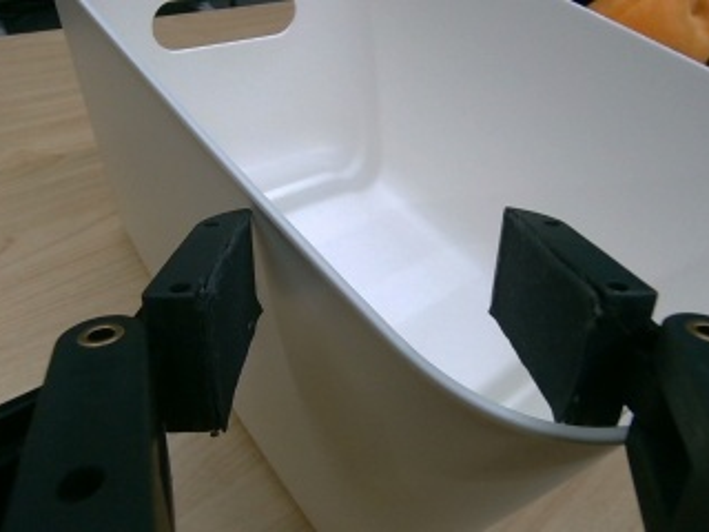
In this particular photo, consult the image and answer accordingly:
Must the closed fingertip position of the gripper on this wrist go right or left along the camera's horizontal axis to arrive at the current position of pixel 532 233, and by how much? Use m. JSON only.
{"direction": "right", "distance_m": 0.032}

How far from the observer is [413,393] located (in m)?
0.08

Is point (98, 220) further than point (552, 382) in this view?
Yes

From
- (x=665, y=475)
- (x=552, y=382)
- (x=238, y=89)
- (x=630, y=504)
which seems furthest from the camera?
(x=238, y=89)

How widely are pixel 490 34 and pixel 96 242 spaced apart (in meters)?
0.25

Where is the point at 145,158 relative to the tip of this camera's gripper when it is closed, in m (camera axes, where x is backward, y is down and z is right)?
(-0.063, -0.034, -0.078)

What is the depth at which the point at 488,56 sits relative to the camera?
0.874 ft

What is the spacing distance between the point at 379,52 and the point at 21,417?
0.29 m

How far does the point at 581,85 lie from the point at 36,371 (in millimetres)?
291

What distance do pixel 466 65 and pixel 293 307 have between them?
8.84 inches

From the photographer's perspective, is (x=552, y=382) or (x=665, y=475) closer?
(x=665, y=475)

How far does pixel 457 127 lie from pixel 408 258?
0.08m

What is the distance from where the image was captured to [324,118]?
0.32 m

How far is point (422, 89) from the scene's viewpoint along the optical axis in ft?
0.98

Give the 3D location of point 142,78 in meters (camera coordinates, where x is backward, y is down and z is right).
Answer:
(-0.137, -0.054, -0.061)

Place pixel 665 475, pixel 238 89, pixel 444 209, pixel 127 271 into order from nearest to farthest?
pixel 665 475 → pixel 127 271 → pixel 238 89 → pixel 444 209

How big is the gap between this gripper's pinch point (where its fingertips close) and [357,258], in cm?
17.1

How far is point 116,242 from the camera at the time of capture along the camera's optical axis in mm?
270

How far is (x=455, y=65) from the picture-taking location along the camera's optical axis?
28.1 centimetres

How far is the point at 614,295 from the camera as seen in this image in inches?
2.96

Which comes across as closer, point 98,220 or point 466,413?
point 466,413

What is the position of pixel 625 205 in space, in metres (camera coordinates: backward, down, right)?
(-0.235, -0.030, 0.132)

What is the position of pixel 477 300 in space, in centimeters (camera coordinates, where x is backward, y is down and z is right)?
(-27.1, 1.9, 6.9)

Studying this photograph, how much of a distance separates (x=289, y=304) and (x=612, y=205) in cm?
19.8

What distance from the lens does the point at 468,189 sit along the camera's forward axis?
0.29 metres

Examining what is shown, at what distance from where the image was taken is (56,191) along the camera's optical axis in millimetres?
288

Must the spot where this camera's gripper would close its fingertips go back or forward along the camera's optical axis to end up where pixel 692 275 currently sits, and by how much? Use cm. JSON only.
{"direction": "forward", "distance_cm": 10.1}
